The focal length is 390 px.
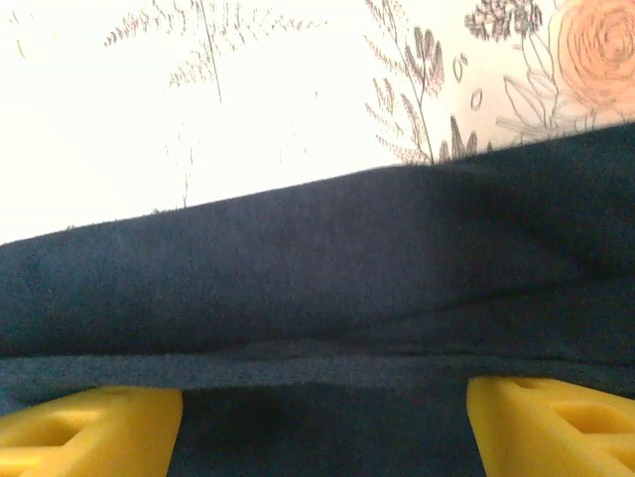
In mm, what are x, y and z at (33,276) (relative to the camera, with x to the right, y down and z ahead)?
(-76, 10, 101)

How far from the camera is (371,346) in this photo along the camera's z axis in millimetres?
107

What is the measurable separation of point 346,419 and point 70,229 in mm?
92

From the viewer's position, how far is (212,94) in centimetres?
10.7

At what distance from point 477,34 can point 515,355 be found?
0.299 feet

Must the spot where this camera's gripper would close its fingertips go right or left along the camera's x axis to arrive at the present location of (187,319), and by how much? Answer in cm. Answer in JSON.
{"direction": "left", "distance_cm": 3.7}

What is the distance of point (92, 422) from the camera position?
0.222ft

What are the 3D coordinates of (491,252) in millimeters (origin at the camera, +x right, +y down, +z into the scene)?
(49, 4, 111)

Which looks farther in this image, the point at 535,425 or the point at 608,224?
the point at 608,224

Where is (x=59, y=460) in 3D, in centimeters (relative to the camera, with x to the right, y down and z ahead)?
(-3.8, 3.3, 5.6)

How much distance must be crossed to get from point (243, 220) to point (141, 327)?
40 millimetres

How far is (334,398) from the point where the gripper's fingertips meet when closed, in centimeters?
1.6

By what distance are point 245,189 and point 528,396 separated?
83 millimetres

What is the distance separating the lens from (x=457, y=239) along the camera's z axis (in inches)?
4.36

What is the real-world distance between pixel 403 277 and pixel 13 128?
0.11 metres

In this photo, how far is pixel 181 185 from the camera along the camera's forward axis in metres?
0.11

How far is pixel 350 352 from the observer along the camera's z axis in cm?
10.5

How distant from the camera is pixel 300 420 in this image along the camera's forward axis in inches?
4.21

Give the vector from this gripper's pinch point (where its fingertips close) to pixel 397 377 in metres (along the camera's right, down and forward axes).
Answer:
(0.019, 0.001, 0.007)

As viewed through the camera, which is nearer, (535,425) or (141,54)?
(535,425)

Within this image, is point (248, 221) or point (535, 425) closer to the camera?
point (535, 425)

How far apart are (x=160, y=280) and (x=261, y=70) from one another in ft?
0.21

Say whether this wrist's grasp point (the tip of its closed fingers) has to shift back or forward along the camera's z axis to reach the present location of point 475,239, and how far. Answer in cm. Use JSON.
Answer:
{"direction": "forward", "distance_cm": 1.8}

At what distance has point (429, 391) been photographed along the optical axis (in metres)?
0.11

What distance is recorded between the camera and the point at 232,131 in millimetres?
108
